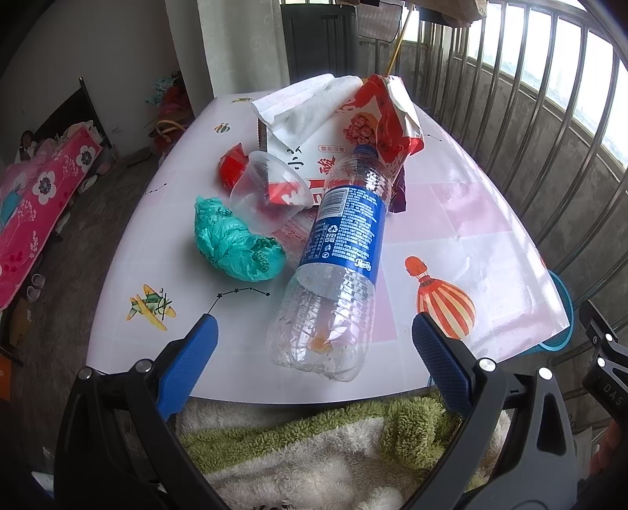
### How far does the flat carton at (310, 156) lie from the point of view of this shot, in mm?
About 266 mm from the camera.

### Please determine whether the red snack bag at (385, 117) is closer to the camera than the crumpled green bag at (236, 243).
no

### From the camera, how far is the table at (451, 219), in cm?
Roughly 25.7 cm.

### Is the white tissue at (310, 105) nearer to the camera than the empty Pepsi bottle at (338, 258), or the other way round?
The empty Pepsi bottle is closer to the camera.

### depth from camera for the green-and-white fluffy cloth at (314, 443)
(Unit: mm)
Maybe 139 mm.

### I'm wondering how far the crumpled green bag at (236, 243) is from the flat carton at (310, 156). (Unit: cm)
Roughly 13.6 cm.

